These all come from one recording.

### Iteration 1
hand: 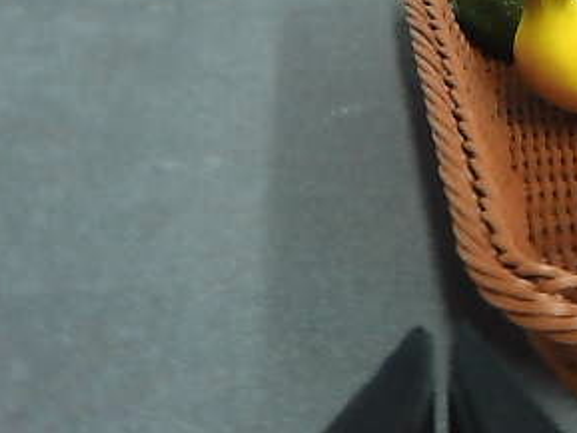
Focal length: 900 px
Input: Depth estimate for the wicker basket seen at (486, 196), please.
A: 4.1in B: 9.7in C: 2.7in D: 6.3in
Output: B

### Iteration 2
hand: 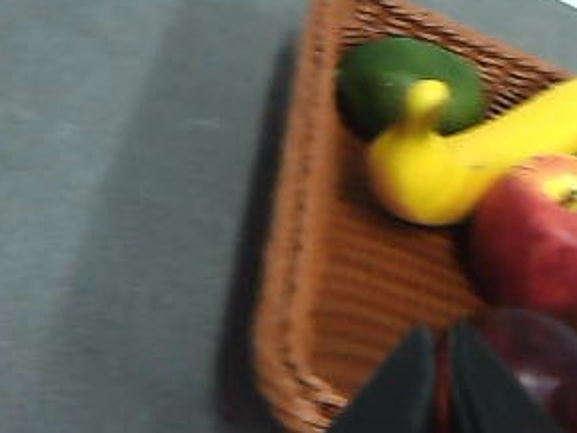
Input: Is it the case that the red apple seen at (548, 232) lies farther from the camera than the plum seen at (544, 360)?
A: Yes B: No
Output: A

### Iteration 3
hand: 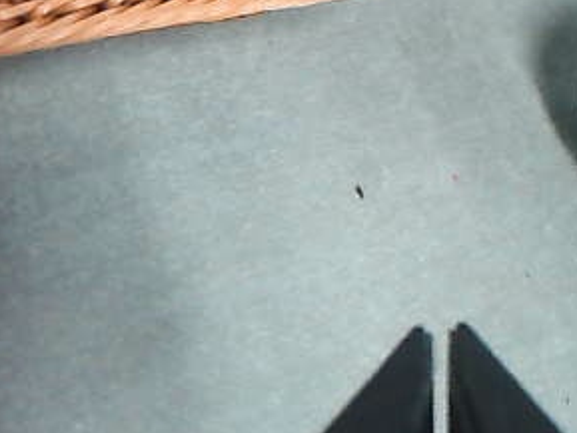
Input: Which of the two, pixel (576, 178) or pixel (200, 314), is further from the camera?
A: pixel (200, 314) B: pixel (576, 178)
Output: B
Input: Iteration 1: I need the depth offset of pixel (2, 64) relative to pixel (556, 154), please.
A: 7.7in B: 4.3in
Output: B
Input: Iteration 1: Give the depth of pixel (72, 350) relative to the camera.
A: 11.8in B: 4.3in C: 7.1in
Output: A
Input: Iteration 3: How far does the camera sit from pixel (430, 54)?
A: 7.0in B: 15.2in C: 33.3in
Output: B
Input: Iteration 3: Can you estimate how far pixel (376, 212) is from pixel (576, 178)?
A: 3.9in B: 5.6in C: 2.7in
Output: A
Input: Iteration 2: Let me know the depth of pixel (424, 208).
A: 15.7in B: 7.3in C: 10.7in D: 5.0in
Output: A
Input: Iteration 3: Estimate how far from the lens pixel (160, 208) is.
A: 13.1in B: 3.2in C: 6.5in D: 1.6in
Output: A
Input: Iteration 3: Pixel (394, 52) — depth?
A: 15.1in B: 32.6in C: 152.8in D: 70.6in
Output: A
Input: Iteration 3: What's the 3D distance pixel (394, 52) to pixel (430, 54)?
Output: 0.7in.
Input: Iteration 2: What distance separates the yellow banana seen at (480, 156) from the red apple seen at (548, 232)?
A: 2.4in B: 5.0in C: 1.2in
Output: A
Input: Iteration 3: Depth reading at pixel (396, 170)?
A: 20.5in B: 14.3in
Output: B
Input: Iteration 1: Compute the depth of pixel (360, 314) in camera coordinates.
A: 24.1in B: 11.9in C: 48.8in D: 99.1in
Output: B
